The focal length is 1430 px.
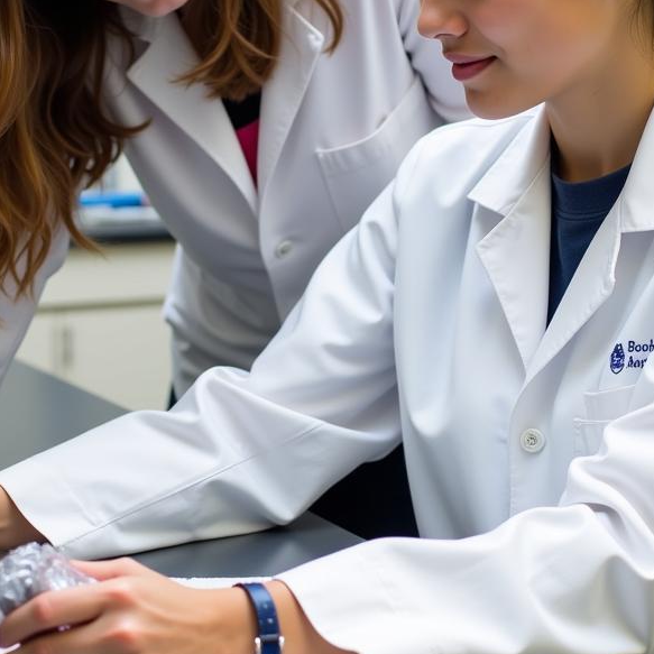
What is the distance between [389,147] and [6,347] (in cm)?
53

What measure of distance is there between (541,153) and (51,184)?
571 mm

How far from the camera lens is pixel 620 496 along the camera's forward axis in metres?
1.03

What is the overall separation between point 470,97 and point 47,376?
1012 millimetres

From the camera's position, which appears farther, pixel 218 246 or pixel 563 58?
pixel 218 246

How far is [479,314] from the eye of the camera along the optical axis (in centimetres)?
133

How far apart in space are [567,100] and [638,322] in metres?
0.25

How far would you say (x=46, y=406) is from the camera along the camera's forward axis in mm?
1885

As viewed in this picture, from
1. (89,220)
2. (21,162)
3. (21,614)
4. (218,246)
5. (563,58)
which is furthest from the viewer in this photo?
(89,220)

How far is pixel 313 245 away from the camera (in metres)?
1.80

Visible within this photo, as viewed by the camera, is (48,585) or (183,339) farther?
(183,339)

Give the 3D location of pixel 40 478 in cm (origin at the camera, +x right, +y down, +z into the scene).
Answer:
(-26, 14, 129)

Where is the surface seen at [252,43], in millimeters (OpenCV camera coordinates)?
(-90, -344, 1715)

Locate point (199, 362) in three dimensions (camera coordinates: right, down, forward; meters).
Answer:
(-0.19, 0.05, 2.08)

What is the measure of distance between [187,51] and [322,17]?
0.17m

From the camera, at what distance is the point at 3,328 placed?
63.6 inches

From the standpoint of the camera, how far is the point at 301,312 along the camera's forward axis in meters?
1.47

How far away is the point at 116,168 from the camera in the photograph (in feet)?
12.9

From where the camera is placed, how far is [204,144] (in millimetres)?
1758

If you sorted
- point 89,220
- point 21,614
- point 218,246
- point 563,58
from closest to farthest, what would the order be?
point 21,614, point 563,58, point 218,246, point 89,220

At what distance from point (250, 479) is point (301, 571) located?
30 cm

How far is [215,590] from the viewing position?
3.23 ft

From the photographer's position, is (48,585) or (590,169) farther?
(590,169)
